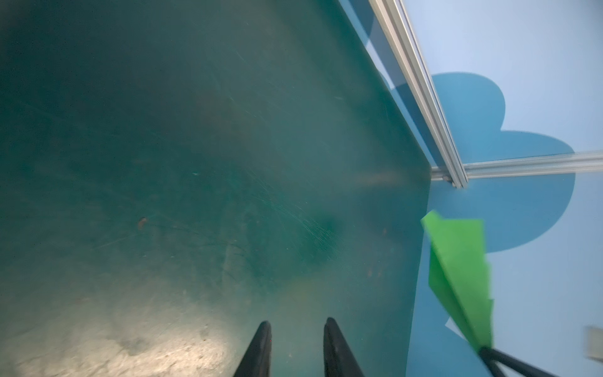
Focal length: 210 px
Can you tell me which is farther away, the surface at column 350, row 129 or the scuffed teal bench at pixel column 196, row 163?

surface at column 350, row 129

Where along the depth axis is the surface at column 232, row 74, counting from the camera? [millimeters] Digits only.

228

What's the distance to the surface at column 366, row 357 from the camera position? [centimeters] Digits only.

45.6

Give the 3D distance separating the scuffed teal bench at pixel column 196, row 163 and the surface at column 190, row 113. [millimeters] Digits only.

44

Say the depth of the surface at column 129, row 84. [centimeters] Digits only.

17.1

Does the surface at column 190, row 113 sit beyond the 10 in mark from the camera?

no

